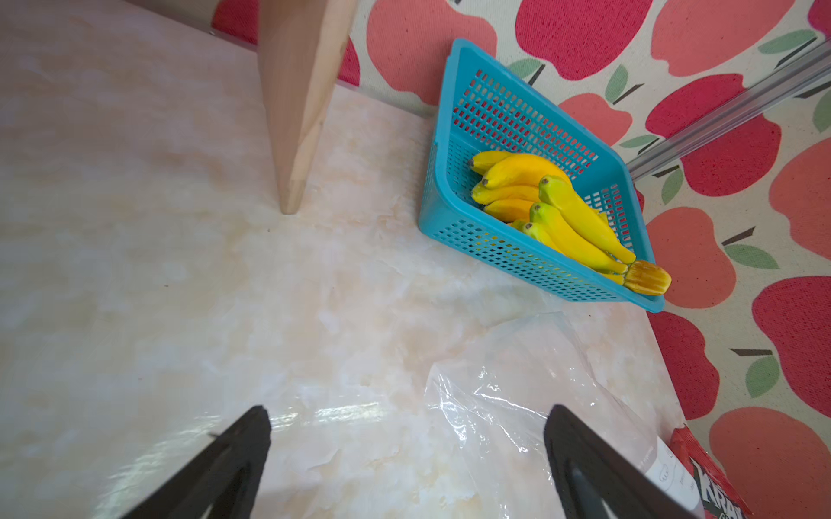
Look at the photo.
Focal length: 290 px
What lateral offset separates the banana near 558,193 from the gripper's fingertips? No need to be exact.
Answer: right by 17 cm
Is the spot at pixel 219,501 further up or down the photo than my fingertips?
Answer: down
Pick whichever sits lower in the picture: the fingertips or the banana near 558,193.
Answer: the fingertips
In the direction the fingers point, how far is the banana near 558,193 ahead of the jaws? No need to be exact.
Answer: 26 cm
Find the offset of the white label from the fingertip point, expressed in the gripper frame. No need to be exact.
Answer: right by 23 cm, down by 19 cm, forward by 8 cm
